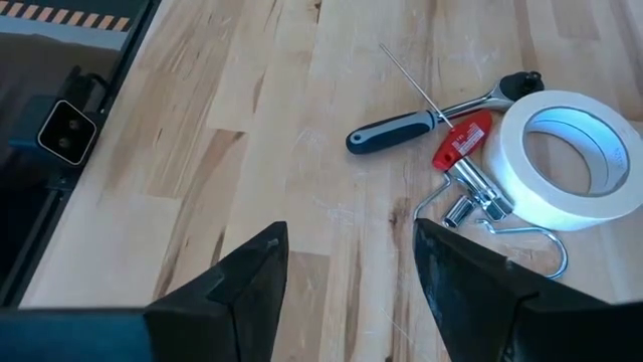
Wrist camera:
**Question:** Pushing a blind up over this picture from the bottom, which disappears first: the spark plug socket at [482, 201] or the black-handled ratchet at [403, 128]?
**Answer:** the spark plug socket

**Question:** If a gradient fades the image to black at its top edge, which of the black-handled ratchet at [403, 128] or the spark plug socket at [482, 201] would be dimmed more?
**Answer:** the black-handled ratchet

